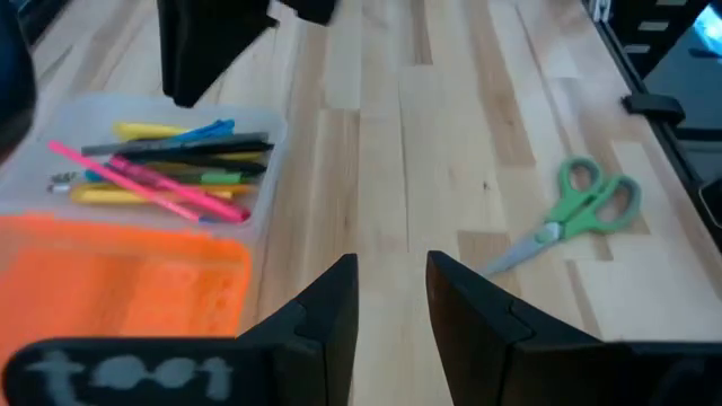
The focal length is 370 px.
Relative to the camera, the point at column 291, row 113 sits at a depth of 0.39 m.
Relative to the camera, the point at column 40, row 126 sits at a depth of 0.37 m.
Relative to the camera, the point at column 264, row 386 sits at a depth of 0.04 m.
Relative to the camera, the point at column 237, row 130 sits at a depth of 0.38 m.
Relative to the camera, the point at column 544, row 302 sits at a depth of 0.29 m.
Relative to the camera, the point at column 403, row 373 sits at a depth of 0.26 m.
